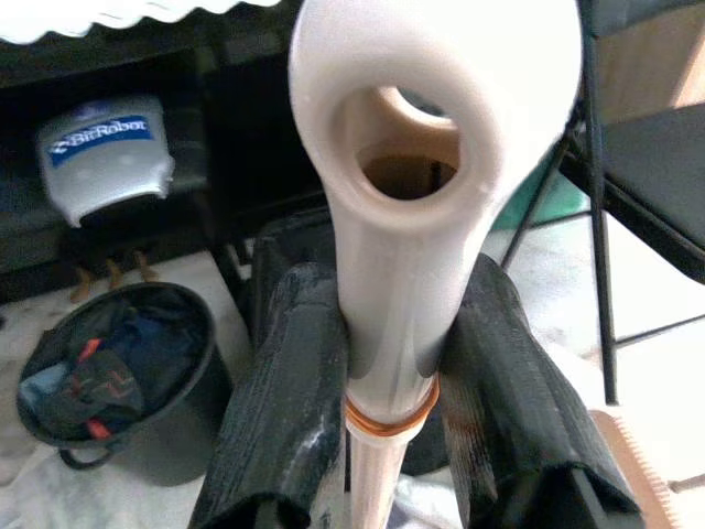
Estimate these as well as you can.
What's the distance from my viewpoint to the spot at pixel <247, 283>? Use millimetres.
845 millimetres.
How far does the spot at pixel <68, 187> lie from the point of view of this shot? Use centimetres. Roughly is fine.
61 centimetres.
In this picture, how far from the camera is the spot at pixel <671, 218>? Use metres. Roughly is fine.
0.58 metres.
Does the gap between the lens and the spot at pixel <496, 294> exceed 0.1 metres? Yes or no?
No.
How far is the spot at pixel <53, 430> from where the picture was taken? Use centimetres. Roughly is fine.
61 centimetres.
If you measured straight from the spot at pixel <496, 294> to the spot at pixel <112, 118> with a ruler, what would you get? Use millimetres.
738 millimetres.
